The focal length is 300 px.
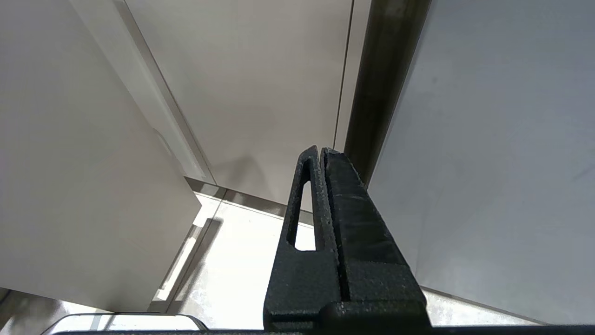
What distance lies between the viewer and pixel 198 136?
0.641m

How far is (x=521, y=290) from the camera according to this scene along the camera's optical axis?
561mm

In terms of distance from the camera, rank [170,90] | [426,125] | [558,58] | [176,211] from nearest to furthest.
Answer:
[558,58]
[426,125]
[170,90]
[176,211]

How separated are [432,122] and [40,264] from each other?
53.4 cm

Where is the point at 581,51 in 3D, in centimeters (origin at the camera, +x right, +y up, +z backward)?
(20.8, 8.6, -21.5)

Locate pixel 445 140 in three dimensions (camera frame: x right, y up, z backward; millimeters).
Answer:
(164, 32, -326)

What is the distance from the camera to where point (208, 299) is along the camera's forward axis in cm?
79.3

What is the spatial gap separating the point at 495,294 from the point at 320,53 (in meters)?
0.607

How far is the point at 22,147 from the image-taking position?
34.4cm

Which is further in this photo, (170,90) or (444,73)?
(170,90)

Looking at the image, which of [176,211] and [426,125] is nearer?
[426,125]

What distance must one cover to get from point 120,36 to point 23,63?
164mm

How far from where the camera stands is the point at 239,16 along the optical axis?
371 mm

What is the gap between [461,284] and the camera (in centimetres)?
62.9

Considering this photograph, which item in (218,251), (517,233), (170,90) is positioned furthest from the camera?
(218,251)

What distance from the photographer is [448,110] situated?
11.58 inches

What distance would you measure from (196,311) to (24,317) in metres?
0.440

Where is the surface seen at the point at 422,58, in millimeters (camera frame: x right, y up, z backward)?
(111, 98, -262)

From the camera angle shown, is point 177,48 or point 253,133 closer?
point 177,48

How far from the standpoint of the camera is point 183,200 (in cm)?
72.8

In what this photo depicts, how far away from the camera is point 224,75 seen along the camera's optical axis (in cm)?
46.5

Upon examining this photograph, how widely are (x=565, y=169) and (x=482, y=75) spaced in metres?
0.152

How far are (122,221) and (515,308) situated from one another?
2.717ft
